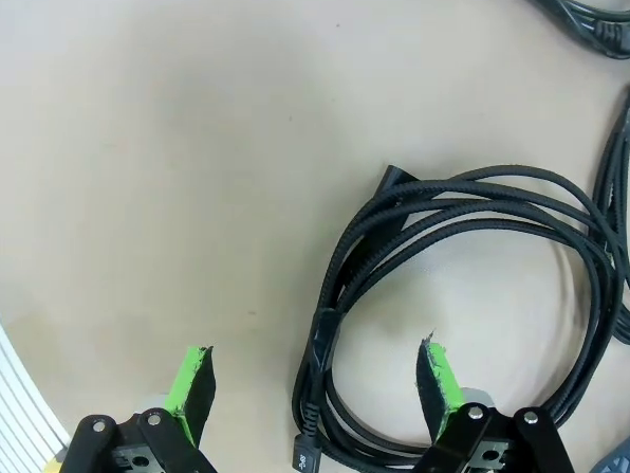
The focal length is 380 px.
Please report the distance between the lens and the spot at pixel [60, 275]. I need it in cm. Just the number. 17.2
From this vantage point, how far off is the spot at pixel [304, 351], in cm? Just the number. 16.6
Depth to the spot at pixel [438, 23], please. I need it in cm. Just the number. 15.7
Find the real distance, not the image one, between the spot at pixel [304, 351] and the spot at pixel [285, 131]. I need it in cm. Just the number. 9.8
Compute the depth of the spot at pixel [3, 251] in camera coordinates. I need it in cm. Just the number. 17.0
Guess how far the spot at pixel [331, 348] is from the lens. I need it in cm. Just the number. 16.0
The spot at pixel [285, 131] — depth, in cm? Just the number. 16.3
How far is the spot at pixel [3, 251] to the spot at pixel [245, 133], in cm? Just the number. 16.1
